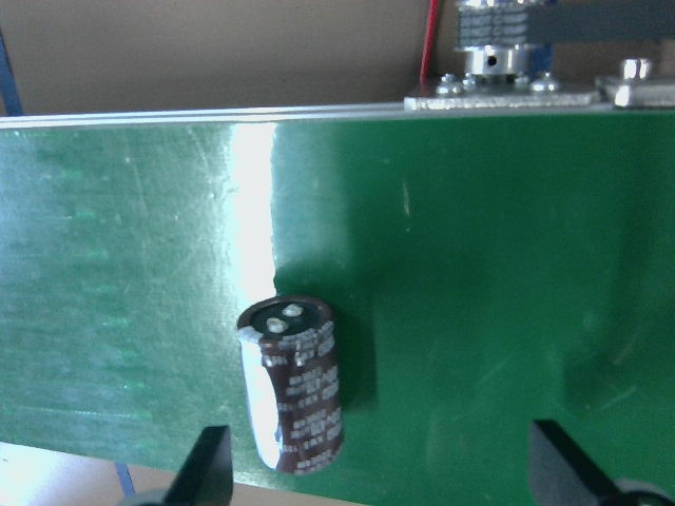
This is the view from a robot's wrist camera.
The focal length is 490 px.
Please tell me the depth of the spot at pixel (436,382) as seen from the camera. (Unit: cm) 16.2 cm
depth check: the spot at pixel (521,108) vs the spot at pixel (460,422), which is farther the spot at pixel (460,422)
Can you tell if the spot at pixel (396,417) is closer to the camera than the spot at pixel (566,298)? no
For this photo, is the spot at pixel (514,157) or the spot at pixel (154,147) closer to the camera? the spot at pixel (514,157)
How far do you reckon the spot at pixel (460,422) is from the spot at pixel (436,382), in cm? 1.8 cm
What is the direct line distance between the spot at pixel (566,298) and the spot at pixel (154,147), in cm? 13.2 cm
